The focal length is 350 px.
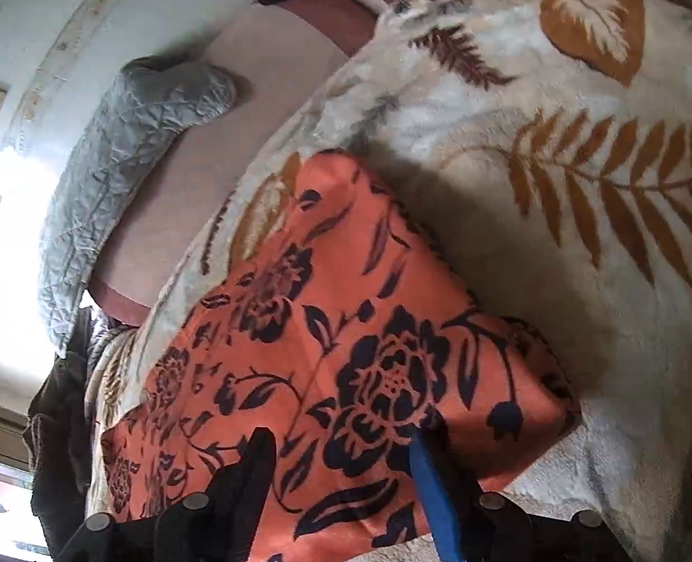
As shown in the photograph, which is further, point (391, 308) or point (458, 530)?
point (391, 308)

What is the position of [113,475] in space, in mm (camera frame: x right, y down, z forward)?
(-310, 241, 322)

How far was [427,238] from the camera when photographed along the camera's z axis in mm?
145

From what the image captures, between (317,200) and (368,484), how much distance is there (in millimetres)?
197

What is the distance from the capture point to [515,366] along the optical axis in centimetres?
9.2

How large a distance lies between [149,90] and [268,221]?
356 mm

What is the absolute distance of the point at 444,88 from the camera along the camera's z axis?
26.0cm

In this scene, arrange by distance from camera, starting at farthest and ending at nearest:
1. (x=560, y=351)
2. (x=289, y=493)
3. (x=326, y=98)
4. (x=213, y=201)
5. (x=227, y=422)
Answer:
(x=213, y=201) > (x=326, y=98) > (x=227, y=422) > (x=289, y=493) > (x=560, y=351)

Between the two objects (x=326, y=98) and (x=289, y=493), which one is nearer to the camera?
(x=289, y=493)

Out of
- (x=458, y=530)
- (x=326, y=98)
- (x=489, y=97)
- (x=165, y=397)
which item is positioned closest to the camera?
(x=458, y=530)

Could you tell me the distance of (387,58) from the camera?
0.372 metres

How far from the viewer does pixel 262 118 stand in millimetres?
532

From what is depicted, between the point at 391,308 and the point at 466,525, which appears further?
the point at 391,308

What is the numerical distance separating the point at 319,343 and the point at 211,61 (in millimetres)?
582

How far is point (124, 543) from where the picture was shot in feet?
0.164

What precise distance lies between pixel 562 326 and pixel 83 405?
2.944ft

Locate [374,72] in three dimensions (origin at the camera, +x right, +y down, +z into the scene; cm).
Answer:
(3.6, -26.5, 37.4)

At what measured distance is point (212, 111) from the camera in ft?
1.579

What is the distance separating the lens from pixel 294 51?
0.491 metres

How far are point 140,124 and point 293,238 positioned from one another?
41.3cm

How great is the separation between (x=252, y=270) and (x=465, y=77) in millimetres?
255

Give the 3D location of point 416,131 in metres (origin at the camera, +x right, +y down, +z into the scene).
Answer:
(0.054, -0.118, 0.248)

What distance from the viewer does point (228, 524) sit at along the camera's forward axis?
6.1cm
